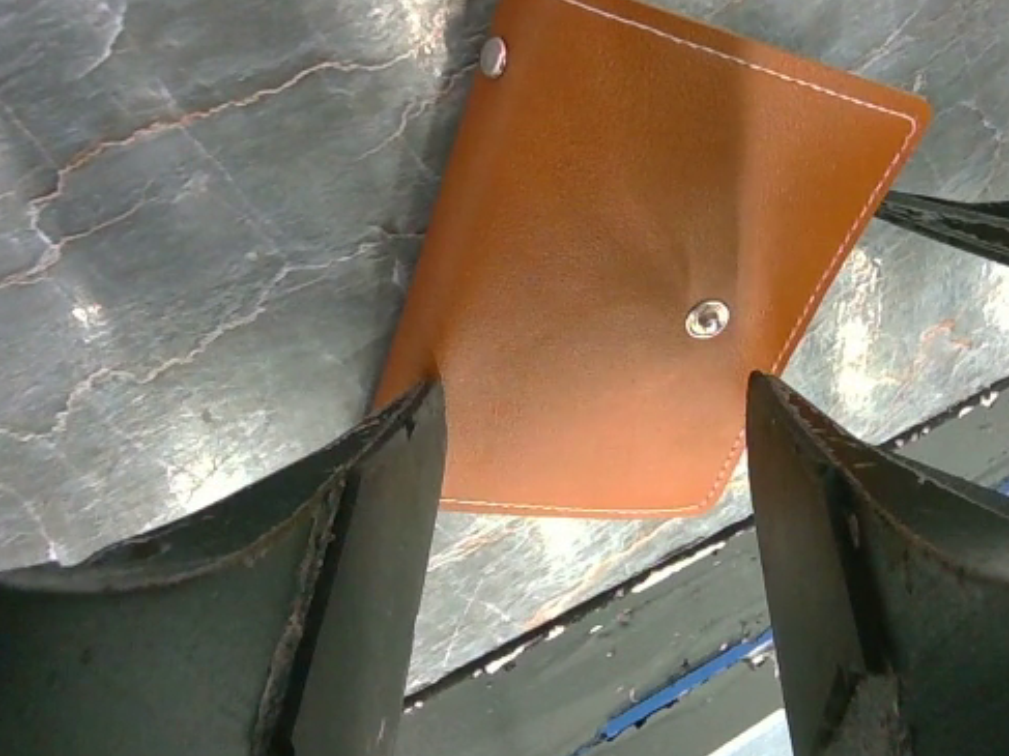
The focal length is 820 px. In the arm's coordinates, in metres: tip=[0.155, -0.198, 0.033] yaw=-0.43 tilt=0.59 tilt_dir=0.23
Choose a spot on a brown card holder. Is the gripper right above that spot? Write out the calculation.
Brown card holder: at (653, 162)
Spot straight below the gripper: (572, 372)
Error right in the picture ≈ 0.013 m
Error up in the picture ≈ 0.042 m
Picture right, in the arm's axes = (cos(yaw), sin(yaw)) = (cos(-0.43), sin(-0.43)) = (0.909, -0.417)
Picture up, in the arm's axes = (-sin(yaw), cos(yaw)) = (0.417, 0.909)
Move = error right × picture right + error up × picture up = 0.013 × (0.909, -0.417) + 0.042 × (0.417, 0.909) = (0.029, 0.033) m
New position = tip + move = (0.155, -0.198) + (0.029, 0.033) = (0.184, -0.165) m
Length of the move = √(0.029² + 0.033²) = 0.044 m
Lined up (within 0.02 m)? 0.044 ≥ 0.02, so no
